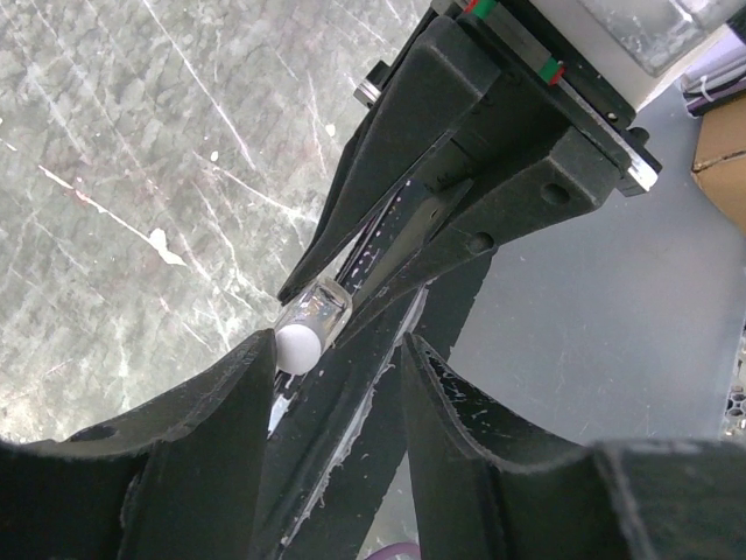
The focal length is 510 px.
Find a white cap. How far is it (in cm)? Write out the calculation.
Location: (297, 341)
Endpoints: (297, 324), (301, 373)
Size in pixels = sqrt((301 - 297)^2 + (373 - 324)^2) = 49 px
Actual size: about 1.5 cm
Distance from the camera = focal length * actual size / size in pixels = 510 * 1.5 / 49 = 15.6 cm
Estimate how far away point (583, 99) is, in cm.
13.1
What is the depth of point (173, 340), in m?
0.359
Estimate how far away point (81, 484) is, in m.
0.046
